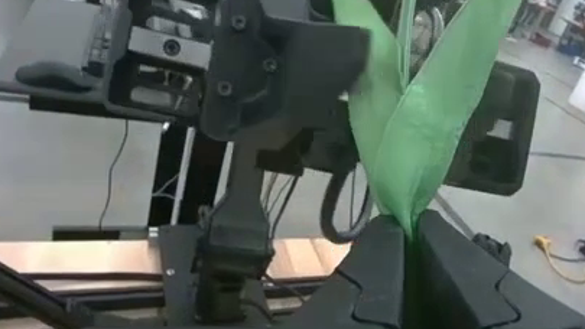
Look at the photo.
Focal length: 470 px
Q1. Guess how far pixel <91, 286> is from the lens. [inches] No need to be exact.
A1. 24 in

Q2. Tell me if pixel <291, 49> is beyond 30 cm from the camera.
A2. no

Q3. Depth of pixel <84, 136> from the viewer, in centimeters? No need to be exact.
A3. 246 cm

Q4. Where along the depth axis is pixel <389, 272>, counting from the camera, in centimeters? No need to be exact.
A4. 7 cm

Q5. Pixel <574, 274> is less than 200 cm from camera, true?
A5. no

